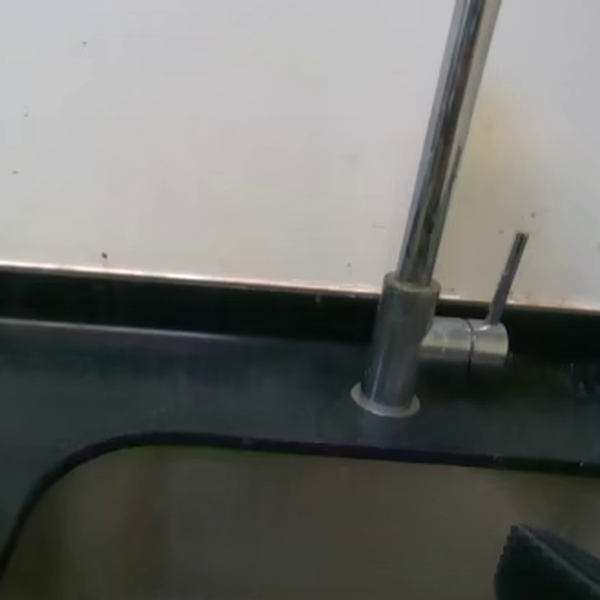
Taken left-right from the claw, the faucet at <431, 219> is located 4.8 inches right.
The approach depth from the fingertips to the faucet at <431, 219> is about 11.9 inches.
